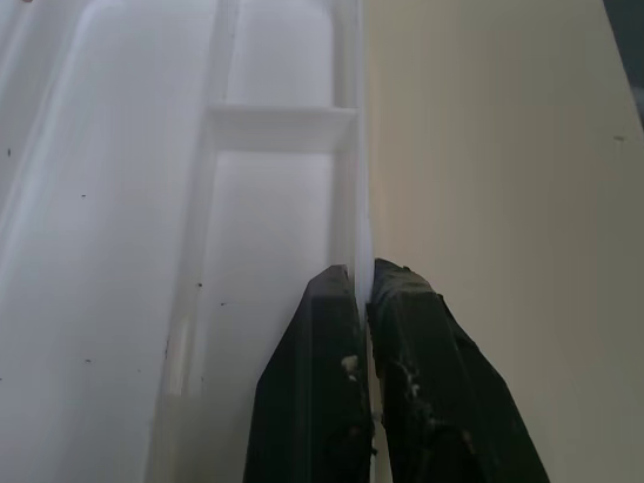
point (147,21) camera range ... 14 cm
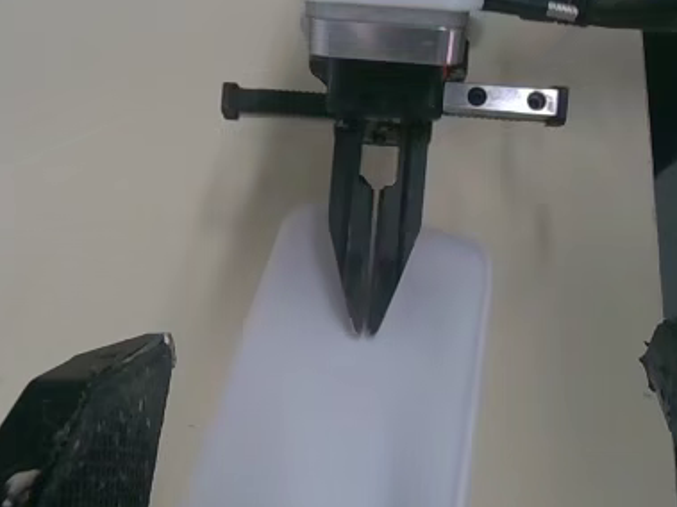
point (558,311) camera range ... 28 cm
